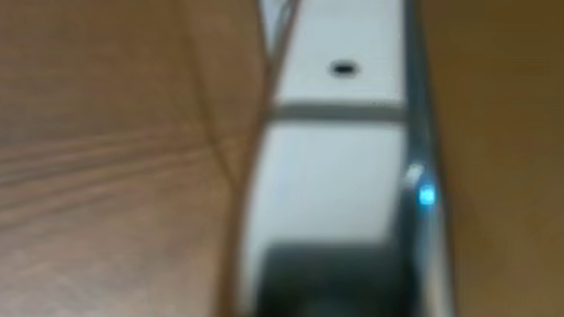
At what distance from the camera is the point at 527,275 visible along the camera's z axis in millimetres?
870

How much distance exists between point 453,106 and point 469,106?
25 millimetres

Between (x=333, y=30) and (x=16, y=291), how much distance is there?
25.5cm

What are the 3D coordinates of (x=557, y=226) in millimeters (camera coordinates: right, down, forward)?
(422, 106, 835)

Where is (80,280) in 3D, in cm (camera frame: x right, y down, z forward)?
(-10.4, 6.4, 32.7)

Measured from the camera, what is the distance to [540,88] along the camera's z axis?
31.97 inches

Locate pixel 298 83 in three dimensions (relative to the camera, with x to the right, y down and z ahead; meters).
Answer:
(0.003, -0.011, 0.084)

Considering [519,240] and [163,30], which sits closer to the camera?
[163,30]

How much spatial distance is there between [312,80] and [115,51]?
11.90 inches

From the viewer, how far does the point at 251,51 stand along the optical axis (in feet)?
1.657

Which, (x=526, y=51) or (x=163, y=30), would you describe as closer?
(x=163, y=30)

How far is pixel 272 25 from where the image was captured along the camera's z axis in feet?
1.734

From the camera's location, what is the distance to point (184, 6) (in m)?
0.427

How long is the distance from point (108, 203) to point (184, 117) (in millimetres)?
92

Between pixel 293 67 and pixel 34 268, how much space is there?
257mm

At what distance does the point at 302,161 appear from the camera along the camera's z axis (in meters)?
0.075

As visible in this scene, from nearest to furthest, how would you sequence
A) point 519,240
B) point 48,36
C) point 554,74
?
point 48,36 → point 554,74 → point 519,240

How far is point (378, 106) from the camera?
3.16 inches

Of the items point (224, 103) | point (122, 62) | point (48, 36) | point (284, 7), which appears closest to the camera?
point (48, 36)

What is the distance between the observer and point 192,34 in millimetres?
432

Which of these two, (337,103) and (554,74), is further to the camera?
(554,74)

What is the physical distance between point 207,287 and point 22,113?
18.0 cm

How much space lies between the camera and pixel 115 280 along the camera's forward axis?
34.9 centimetres
